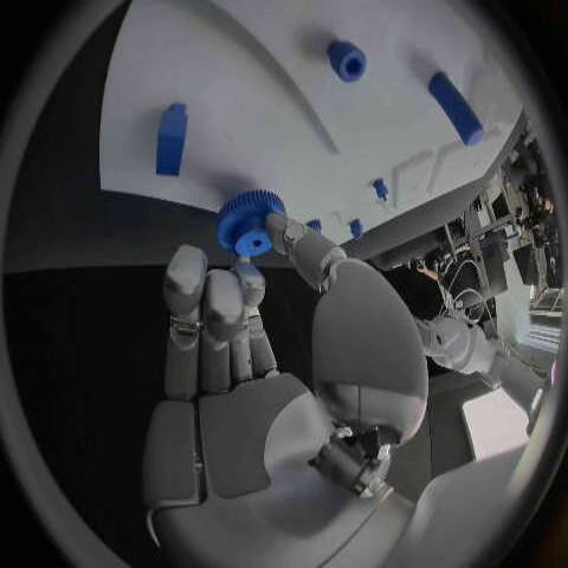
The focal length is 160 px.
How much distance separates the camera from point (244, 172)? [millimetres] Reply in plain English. That's 112 mm.
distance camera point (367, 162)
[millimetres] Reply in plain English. Looks like 122 mm.
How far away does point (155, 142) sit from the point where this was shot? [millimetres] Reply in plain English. Somewhere near 62 mm.
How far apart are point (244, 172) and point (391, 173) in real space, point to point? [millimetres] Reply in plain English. The distance is about 159 mm.
